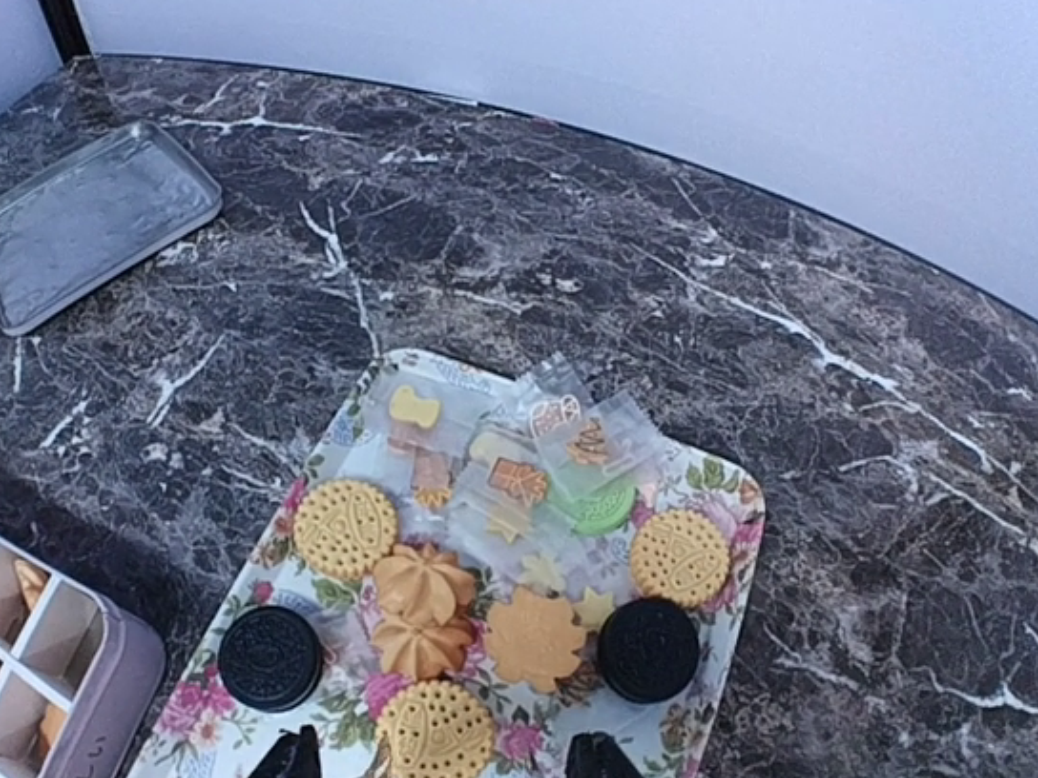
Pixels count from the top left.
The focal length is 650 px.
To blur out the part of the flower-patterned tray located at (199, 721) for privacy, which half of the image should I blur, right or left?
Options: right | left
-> left
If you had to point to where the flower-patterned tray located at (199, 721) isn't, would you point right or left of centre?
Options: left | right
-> right
